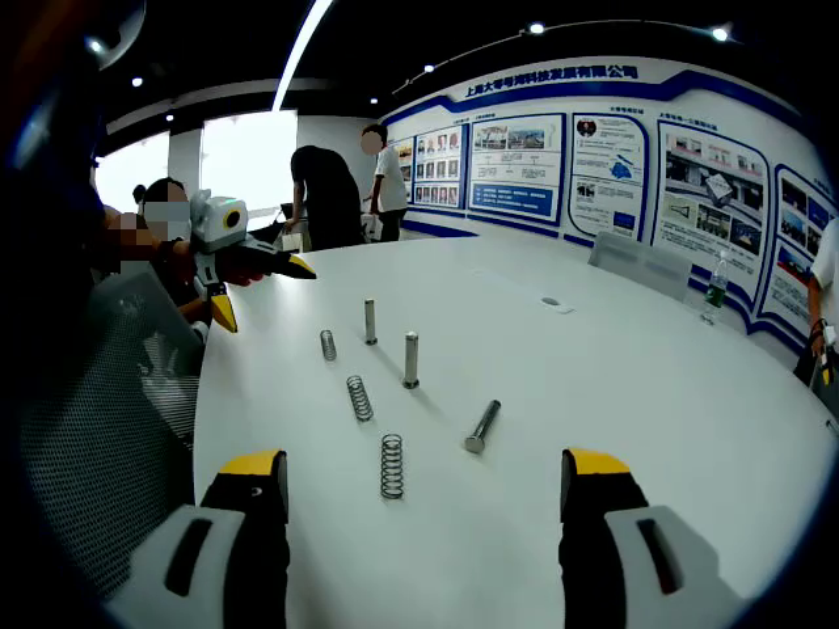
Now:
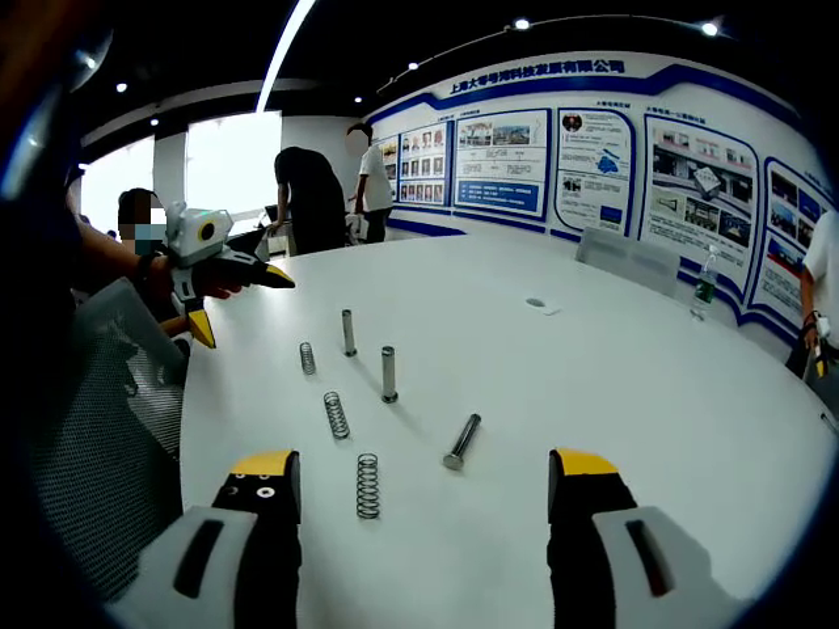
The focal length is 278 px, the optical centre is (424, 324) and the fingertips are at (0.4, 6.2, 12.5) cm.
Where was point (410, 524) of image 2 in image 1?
[430, 505]
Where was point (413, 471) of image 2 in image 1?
[434, 453]
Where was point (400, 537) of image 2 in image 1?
[420, 518]
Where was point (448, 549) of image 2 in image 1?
[469, 531]
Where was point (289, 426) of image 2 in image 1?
[309, 410]
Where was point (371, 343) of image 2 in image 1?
[392, 334]
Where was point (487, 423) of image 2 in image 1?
[505, 410]
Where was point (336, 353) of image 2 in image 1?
[357, 341]
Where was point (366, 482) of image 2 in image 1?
[390, 463]
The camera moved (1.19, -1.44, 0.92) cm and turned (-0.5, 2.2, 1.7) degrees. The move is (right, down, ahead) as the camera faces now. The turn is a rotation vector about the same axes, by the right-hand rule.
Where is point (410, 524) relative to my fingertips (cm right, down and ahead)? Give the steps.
In image 1: (430, 505)
Lens distortion: too large to triangulate
Depth ~ 15.0 cm
Right of the camera ~ -0.9 cm
Down from the camera ~ 13.3 cm
Offset = (right, down, depth) - fingertips = (-0.9, 13.3, 15.0) - (0.4, 6.2, 12.5) = (-1.3, 7.1, 2.5) cm
Would the fingertips close on that exact spot? no
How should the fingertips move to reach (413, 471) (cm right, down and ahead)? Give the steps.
In image 1: (434, 453)
Lens distortion: too large to triangulate
Depth ~ 19.2 cm
Right of the camera ~ -0.8 cm
Down from the camera ~ 11.2 cm
Offset = (right, down, depth) - fingertips = (-0.8, 11.2, 19.2) - (0.4, 6.2, 12.5) = (-1.2, 5.0, 6.7) cm
Would the fingertips close on that exact spot? no
